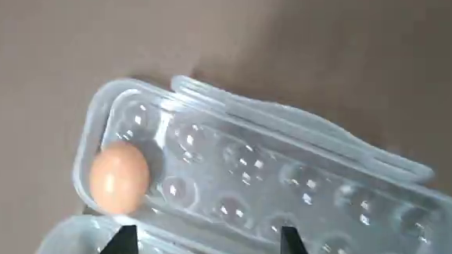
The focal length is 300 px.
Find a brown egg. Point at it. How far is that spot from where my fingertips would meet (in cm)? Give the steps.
Where the fingertips would meet: at (210, 235), depth ≈ 15.6 cm
Brown egg: at (120, 179), depth ≈ 21.5 cm
Forward = object depth - fingertip depth = 21.5 - 15.6 = 5.9 cm
Right of the fingertips ≈ -6.7 cm
Down from the fingertips ≈ -2.1 cm
Distance = √(forward² + right² + down²) = √(5.9² + (-6.7)² + (-2.1)²) = 9.2 cm
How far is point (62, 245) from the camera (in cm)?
26.0
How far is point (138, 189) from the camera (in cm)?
22.3
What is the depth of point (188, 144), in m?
0.247
